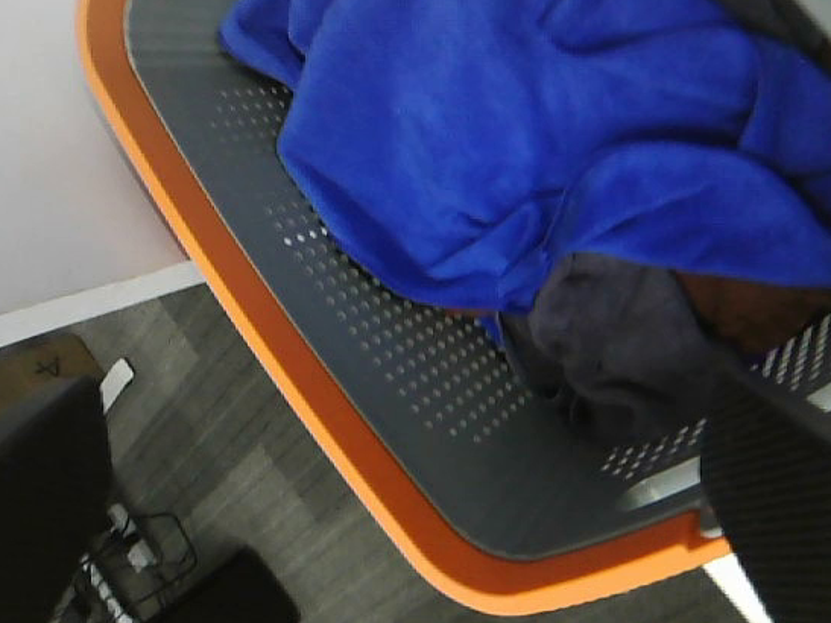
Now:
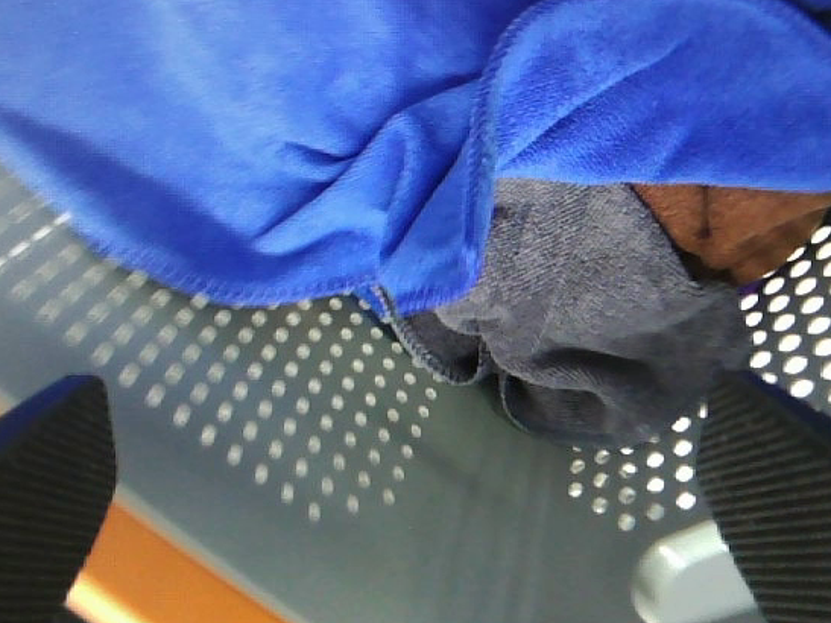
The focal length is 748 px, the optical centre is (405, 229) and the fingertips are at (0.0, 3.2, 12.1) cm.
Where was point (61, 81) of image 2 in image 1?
[341, 155]
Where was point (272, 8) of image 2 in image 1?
[466, 133]
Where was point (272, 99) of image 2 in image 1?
[456, 185]
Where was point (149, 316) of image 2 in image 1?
[357, 291]
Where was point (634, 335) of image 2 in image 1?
[662, 371]
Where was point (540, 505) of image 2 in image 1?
[574, 480]
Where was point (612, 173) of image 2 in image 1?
[660, 260]
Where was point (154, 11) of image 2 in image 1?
[402, 126]
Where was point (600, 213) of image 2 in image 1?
[649, 284]
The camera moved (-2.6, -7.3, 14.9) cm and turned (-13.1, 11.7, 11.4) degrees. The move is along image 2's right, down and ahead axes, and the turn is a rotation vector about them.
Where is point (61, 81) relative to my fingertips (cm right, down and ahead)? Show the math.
Same point in image 1: (341, 155)
Lens distortion: small
Without the rotation = (341, 155) rotated by (13.1, -11.7, -11.4) degrees = (142, 0)
Disparity in x = 142 − 61 = 81 px
Pixels from centre = 142 − 405 = -263 px
Depth = (focal length × move right − pixels from centre × move ahead) / disparity = (748 × (-2.6) − (-263) × 14.9) / 81 = (-1944.8 − (-3918.7)) / 81 = 1973.9 / 81 = 24.4 cm
Right of the camera = (x − centre x) × depth / focal length = (61 − 405) × 24.4 / 748 = -11.2 cm
Down from the camera = (y − centre y) × depth / focal length = (81 − 229) × 24.4 / 748 = -4.8 cm
Offset = (right, down, depth) − fingertips = (-11.2, -4.8, 24.4) − (0.0, 3.2, 12.1) = (-11.2, -8.0, 12.3) cm
If I closed now, would that point be between the fingertips? no
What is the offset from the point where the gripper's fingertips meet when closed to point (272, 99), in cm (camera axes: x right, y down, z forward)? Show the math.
Same point in image 1: (456, 185)
Lens distortion: small
Without the rotation = (456, 185) rotated by (13.1, -11.7, -11.4) degrees = (274, 13)
Disparity in y = 13 − 99 = -86 px
Pixels from centre = 13 − 229 = -216 px
Depth = (focal length × move down − pixels from centre × move ahead) / disparity = (748 × (-7.3) − (-216) × 14.9) / (-86) = (-5460.4 − (-3218.4)) / (-86) = -2242 / (-86) = 26.1 cm
Right of the camera = (x − centre x) × depth / focal length = (272 − 405) × 26.1 / 748 = -4.6 cm
Down from the camera = (y − centre y) × depth / focal length = (99 − 229) × 26.1 / 748 = -4.5 cm
Offset = (right, down, depth) − fingertips = (-4.6, -4.5, 26.1) − (0.0, 3.2, 12.1) = (-4.6, -7.7, 14.0) cm
If I closed now, would that point be between the fingertips? no
